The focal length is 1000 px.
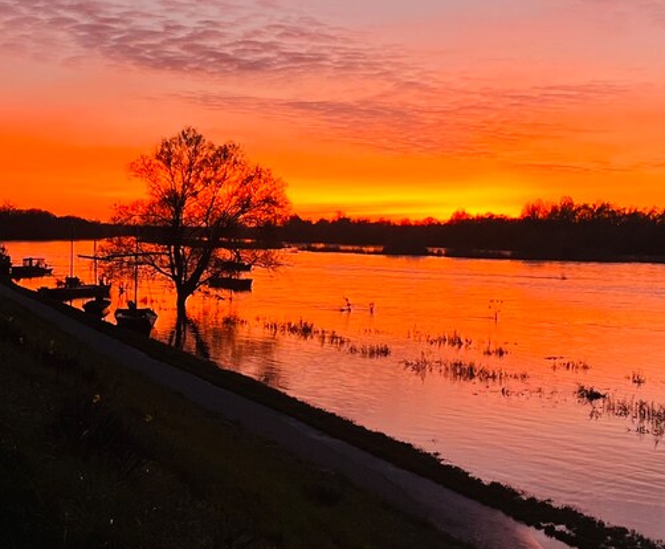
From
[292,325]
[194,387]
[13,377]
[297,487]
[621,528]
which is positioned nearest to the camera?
[13,377]

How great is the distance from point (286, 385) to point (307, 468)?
23.9 metres

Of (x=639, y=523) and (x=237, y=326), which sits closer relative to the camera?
(x=639, y=523)

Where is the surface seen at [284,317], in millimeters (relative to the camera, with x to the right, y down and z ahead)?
(-3491, 3196, 77146)

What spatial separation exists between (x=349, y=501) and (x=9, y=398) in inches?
340

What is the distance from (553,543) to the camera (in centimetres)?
2287

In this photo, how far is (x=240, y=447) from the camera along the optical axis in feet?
65.8

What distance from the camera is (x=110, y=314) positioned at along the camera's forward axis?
80578 millimetres

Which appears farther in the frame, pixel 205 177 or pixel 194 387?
pixel 205 177

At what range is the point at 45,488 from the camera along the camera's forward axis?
8.29 metres

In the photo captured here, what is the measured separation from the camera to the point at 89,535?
7470 mm

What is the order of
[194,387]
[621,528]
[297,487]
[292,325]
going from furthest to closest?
[292,325] → [194,387] → [621,528] → [297,487]

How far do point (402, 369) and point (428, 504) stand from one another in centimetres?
2741

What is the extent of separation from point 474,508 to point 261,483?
9.95 m

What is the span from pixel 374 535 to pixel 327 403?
77.7 ft

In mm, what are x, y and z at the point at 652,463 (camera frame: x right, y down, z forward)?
(10082, 5971, 31152)

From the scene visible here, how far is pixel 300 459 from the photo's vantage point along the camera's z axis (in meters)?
23.0

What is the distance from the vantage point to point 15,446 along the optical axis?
907 cm

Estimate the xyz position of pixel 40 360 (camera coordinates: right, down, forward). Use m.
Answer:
(-4.80, 1.39, 17.61)

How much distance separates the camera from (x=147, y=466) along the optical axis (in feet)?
40.2

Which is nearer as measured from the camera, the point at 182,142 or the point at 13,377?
the point at 13,377

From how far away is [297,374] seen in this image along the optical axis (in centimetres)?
4869

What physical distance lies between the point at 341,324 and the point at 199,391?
4060 cm
